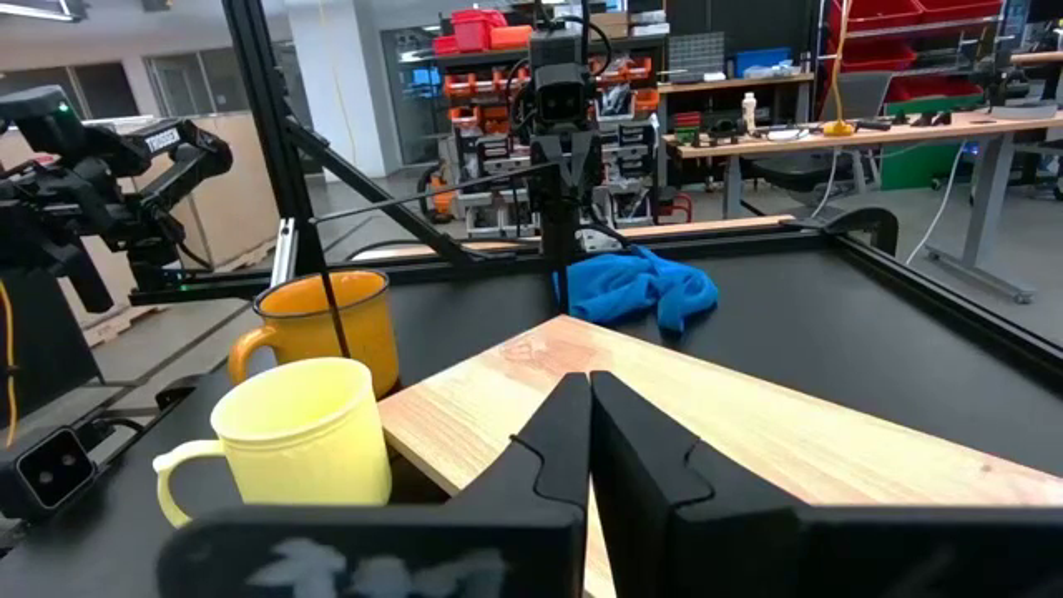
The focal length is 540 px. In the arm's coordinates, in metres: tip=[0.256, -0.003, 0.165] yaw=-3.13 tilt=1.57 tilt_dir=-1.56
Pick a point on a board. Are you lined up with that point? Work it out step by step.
Board: at (832, 454)
Spot straight below the gripper: below the image
Error right in the image ≈ 0.127 m
Error up in the image ≈ 0.136 m
Image right, in the arm's axes = (cos(yaw), sin(yaw)) = (cos(-3.13), sin(-3.13)) = (-1.000, -0.012)
Image up, in the arm's axes = (-sin(yaw), cos(yaw)) = (0.012, -1.000)
Move = error right × image right + error up × image up = 0.127 × (-1.000, -0.012) + 0.136 × (0.012, -1.000) = (-0.125, -0.138) m
Target = tip + move = (0.256, -0.003) + (-0.125, -0.138) = (0.131, -0.141) m
Length of the move = √((-0.125)² + (-0.138)²) = 0.186 m
Lined up (within 0.02 m)? 0.186 ≥ 0.02, so no
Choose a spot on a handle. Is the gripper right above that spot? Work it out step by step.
Handle: at (256, 339)
Spot straight below the gripper: below the image
Error right in the image ≈ -0.233 m
Error up in the image ≈ 0.273 m
Image right, in the arm's axes = (cos(yaw), sin(yaw)) = (cos(-3.13), sin(-3.13)) = (-1.000, -0.012)
Image up, in the arm's axes = (-sin(yaw), cos(yaw)) = (0.012, -1.000)
Move = error right × image right + error up × image up = -0.233 × (-1.000, -0.012) + 0.273 × (0.012, -1.000) = (0.236, -0.270) m
Target = tip + move = (0.256, -0.003) + (0.236, -0.270) = (0.492, -0.273) m
Length of the move = √(0.236² + (-0.270)²) = 0.359 m
Lined up (within 0.02 m)? 0.359 ≥ 0.02, so no
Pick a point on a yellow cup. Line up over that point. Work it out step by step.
Yellow cup: at (329, 431)
Spot straight below the gripper: below the image
Error right in the image ≈ -0.126 m
Error up in the image ≈ 0.136 m
Image right, in the arm's axes = (cos(yaw), sin(yaw)) = (cos(-3.13), sin(-3.13)) = (-1.000, -0.012)
Image up, in the arm's axes = (-sin(yaw), cos(yaw)) = (0.012, -1.000)
Move = error right × image right + error up × image up = -0.126 × (-1.000, -0.012) + 0.136 × (0.012, -1.000) = (0.128, -0.134) m
Target = tip + move = (0.256, -0.003) + (0.128, -0.134) = (0.384, -0.137) m
Length of the move = √(0.128² + (-0.134)²) = 0.185 m
Lined up before the move (within 0.02 m)? 0.185 ≥ 0.02, so no
